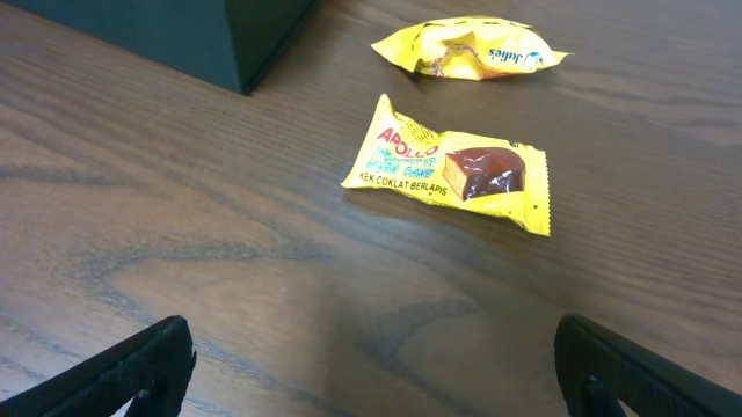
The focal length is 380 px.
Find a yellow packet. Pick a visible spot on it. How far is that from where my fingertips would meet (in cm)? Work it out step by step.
Where the fingertips would meet: at (366, 345), depth ≈ 9.5 cm
Yellow packet: at (472, 173), depth ≈ 19.5 cm
Forward = object depth − fingertip depth = 19.5 − 9.5 = 10.0 cm
Right of the fingertips ≈ 5.4 cm
Down from the fingertips ≈ -5.2 cm
Distance = √(forward² + right² + down²) = √(10.0² + 5.4² + (-5.2)²) = 12.5 cm
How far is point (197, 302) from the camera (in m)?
0.170
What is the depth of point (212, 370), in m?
0.158
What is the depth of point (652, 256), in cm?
21.6
